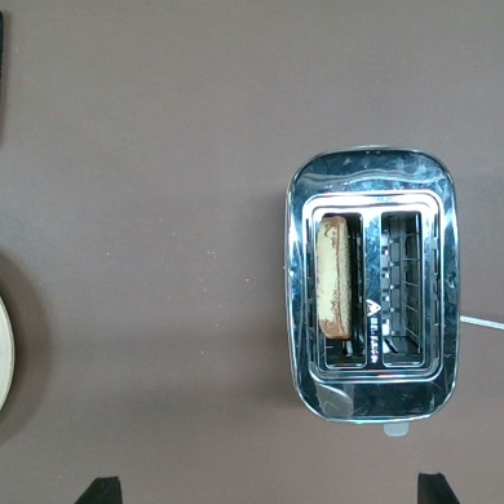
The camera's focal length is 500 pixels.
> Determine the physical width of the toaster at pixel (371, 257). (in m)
Close to 0.154 metres.
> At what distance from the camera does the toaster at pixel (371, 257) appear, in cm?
44.4 centimetres from the camera.
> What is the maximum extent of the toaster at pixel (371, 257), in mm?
Roughly 246 millimetres.
